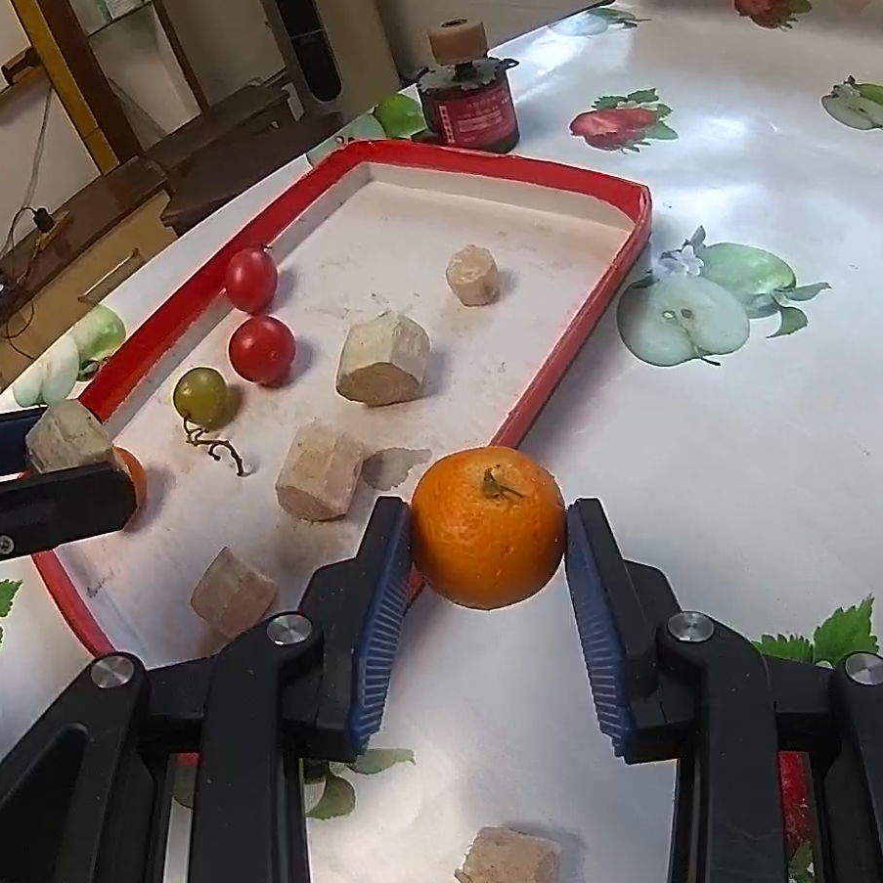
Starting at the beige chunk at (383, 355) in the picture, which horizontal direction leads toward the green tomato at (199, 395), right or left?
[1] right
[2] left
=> 2
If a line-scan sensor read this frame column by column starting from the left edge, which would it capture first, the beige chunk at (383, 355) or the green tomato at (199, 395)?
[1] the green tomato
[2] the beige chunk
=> 1
